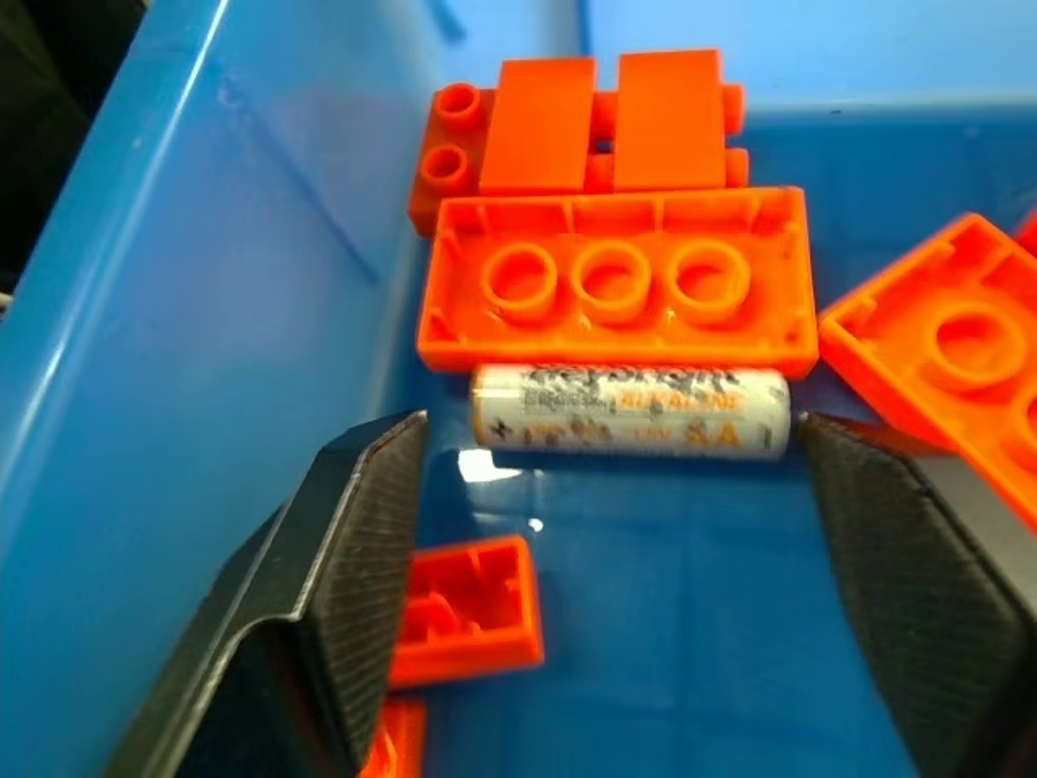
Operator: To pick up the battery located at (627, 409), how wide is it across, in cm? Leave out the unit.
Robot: 1.4
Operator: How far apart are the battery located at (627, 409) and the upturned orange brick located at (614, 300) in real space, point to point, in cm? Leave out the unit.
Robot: 2.0
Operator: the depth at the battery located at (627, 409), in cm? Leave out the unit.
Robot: 10.4
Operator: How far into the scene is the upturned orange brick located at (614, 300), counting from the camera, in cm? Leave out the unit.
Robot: 11.1
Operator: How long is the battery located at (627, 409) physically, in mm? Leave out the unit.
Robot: 52
